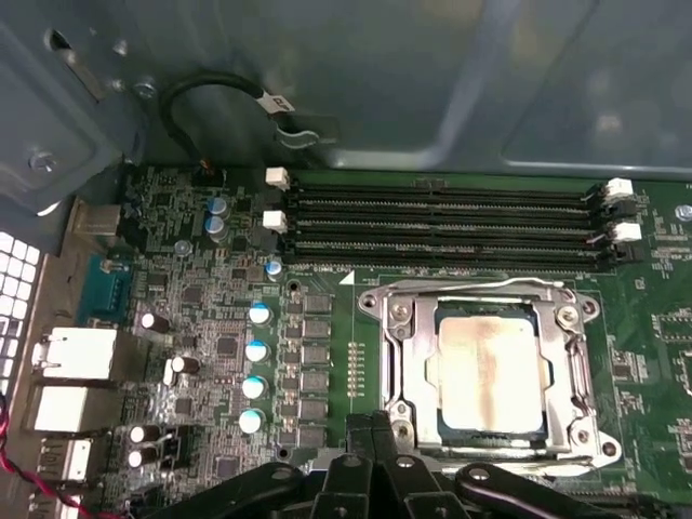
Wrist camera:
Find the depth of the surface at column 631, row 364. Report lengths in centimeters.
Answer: 17.6 cm
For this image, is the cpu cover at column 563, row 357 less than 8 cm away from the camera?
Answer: no
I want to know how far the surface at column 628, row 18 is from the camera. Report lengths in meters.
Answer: 0.120 m
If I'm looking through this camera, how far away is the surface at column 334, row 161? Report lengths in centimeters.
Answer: 20.0 cm
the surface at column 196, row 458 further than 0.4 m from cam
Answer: no
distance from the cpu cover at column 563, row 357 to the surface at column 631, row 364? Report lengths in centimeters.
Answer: 3.3 cm
